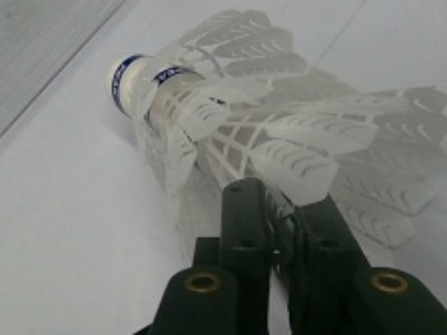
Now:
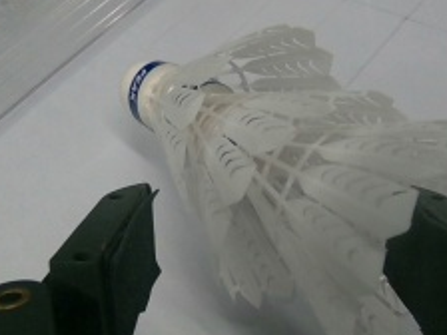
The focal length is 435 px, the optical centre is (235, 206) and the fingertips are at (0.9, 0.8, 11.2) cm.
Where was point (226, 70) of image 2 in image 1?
[198, 58]
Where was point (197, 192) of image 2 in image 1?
[165, 178]
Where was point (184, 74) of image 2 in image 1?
[153, 67]
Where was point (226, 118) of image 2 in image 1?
[184, 107]
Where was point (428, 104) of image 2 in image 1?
[404, 64]
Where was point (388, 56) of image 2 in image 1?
[365, 19]
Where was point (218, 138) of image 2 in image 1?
[175, 127]
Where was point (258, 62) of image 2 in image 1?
[226, 47]
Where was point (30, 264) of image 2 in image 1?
[43, 258]
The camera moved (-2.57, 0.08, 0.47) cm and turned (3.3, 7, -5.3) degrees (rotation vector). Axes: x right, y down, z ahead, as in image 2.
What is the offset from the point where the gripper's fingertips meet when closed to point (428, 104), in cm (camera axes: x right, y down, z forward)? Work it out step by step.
Match in image 1: (404, 64)
Lens distortion: small
With the camera's turn undone = (404, 64) rotated by (-3.3, -7, 5.3) degrees = (354, 109)
Disparity in x = 354 - 428 = -74 px
Pixels from centre = 354 - 235 = 119 px
Depth = (focal length · move right - pixels from centre · move ahead) / disparity = (435 · (-2.57) - 119 · 0.47) / (-74) = (-1117.95 - 55.93) / (-74) = -1173.88 / (-74) = 15.9 cm
Right of the camera = (x - centre x) · depth / focal length = (428 - 235) · 15.9 / 435 = 7.1 cm
Down from the camera = (y - centre y) · depth / focal length = (104 - 206) · 15.9 / 435 = -3.7 cm
From the fingertips = (right, down, depth) - fingertips = (7.1, -3.7, 15.9) - (0.9, 0.8, 11.2) = (6.2, -4.5, 4.7) cm
Would the fingertips close on that exact spot? no
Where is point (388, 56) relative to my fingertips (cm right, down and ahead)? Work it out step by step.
Match in image 1: (365, 19)
Lens distortion: small
With the camera's turn undone = (365, 19) rotated by (-3.3, -7, 5.3) degrees = (321, 63)
Disparity in x = 321 - 388 = -67 px
Pixels from centre = 321 - 235 = 86 px
Depth = (focal length · move right - pixels from centre · move ahead) / disparity = (435 · (-2.57) - 86 · 0.47) / (-67) = (-1117.95 - 40.42) / (-67) = -1158.37 / (-67) = 17.3 cm
Right of the camera = (x - centre x) · depth / focal length = (388 - 235) · 17.3 / 435 = 6.1 cm
Down from the camera = (y - centre y) · depth / focal length = (56 - 206) · 17.3 / 435 = -6.0 cm
From the fingertips = (right, down, depth) - fingertips = (6.1, -6.0, 17.3) - (0.9, 0.8, 11.2) = (5.2, -6.8, 6.1) cm
Would the fingertips close on that exact spot? no
